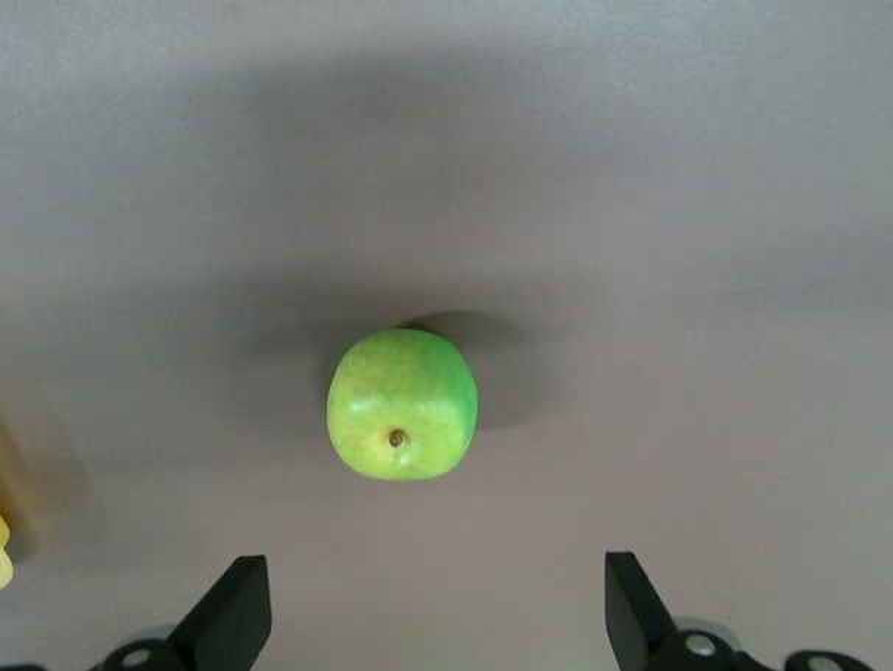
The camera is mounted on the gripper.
Input: How far ahead of the fingertips, along the approach axis, is the green apple at pixel (404, 391), in cm? Answer in JSON.
Output: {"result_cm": 12}
Input: How far do I need to slide sideways to line up with the green apple at pixel (404, 391), in cm? Answer in JSON. Positive means right.
Output: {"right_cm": -2}
Input: Which vertical way does the arm shift, in its camera's picture, to aim straight at the green apple at pixel (404, 391)? Answer in JSON.
Output: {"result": "up"}
